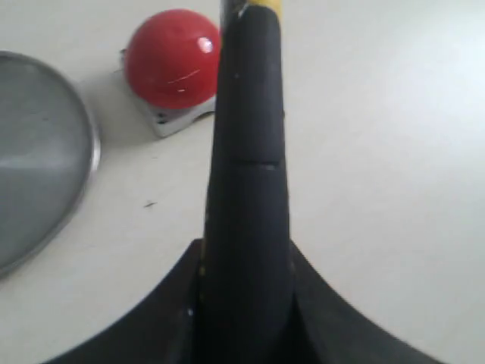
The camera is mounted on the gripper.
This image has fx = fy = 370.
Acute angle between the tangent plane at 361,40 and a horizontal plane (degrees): 0 degrees
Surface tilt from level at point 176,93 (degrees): 49 degrees
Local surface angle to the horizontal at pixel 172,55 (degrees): 25 degrees
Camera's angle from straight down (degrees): 19 degrees
